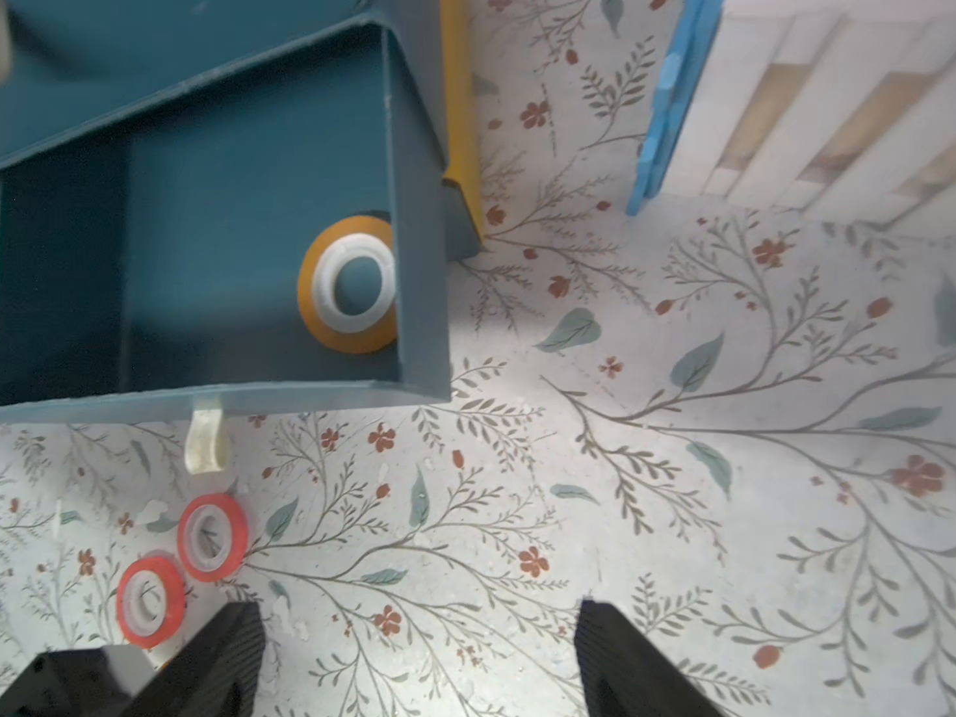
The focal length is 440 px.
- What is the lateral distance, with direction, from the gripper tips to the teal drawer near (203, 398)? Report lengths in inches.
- 2.8 inches to the left or so.
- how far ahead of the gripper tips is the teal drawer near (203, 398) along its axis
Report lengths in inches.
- About 2.4 inches.
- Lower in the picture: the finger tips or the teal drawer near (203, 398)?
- The finger tips are lower in the picture.
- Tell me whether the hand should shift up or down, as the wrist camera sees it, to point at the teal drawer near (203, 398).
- Move the hand up.
